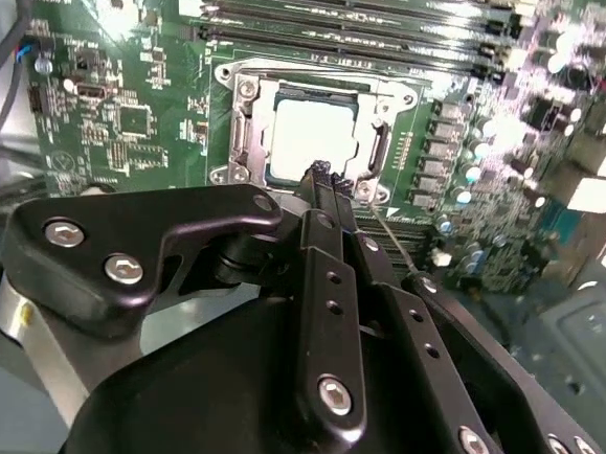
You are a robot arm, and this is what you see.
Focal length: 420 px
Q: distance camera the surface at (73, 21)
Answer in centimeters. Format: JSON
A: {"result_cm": 18.7}
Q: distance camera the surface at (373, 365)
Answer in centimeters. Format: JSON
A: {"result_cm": 8.3}
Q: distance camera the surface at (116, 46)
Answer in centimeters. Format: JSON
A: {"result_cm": 19.4}
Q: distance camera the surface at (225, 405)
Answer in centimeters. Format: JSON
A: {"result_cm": 6.2}
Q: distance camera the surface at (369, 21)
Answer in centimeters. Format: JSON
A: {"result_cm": 19.2}
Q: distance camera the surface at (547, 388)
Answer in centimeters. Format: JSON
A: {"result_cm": 21.5}
